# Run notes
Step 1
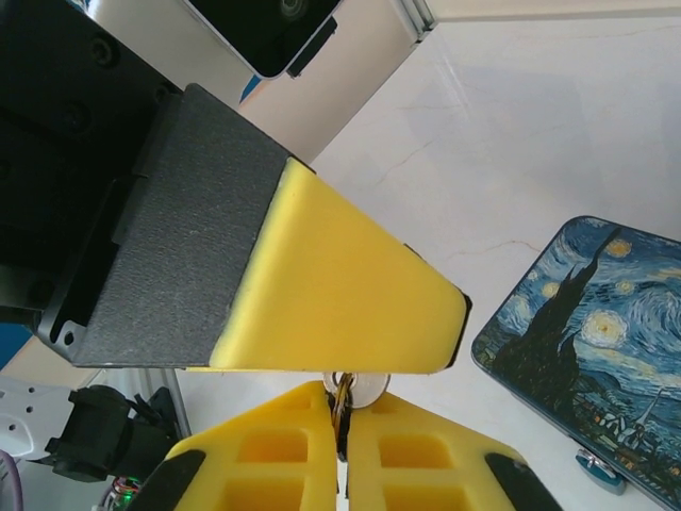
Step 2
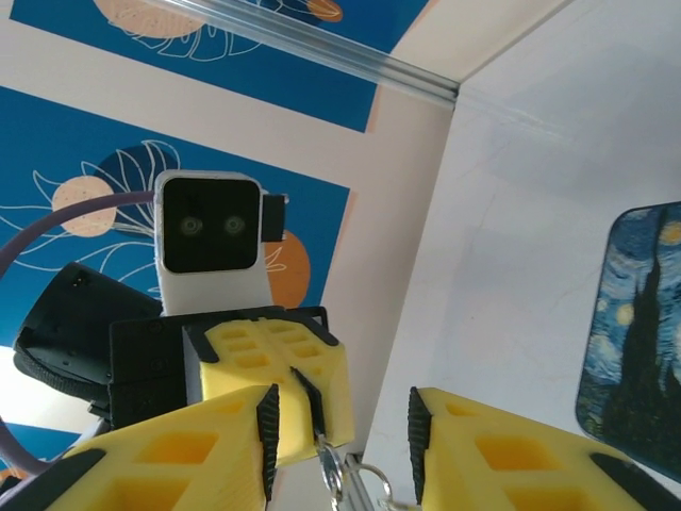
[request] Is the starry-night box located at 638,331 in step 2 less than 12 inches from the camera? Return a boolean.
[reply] true
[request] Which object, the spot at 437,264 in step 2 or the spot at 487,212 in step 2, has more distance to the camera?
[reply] The spot at 437,264 in step 2 lies farther out.
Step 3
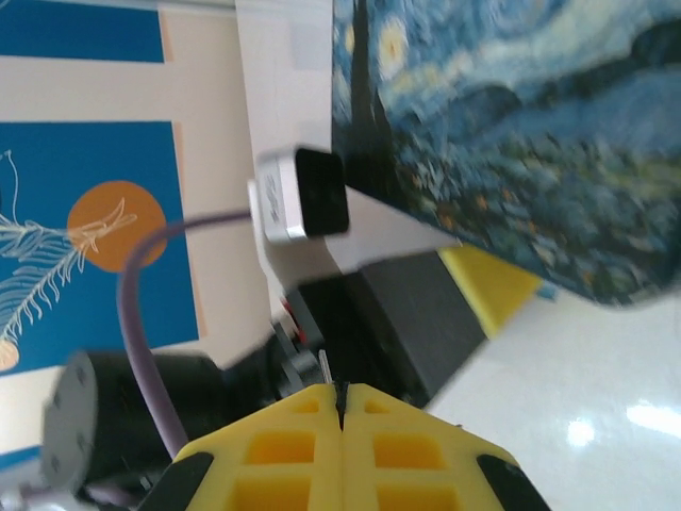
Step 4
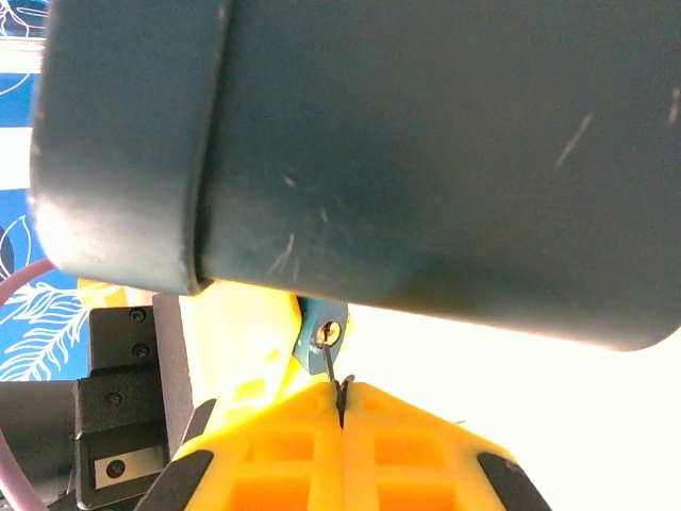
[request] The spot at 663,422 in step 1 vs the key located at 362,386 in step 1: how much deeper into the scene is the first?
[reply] That's about 4.8 inches.
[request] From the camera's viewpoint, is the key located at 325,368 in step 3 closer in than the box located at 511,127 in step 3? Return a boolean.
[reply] false
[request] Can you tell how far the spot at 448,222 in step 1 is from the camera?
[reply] It's about 17.9 inches away.
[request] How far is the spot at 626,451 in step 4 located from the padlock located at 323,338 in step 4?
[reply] roughly 4.2 inches
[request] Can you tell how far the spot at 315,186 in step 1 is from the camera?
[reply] Looks like 2.5 inches.
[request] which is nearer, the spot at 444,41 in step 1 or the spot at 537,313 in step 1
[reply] Closer: the spot at 537,313 in step 1
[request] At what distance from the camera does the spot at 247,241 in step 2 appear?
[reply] Roughly 7.4 inches from the viewpoint.
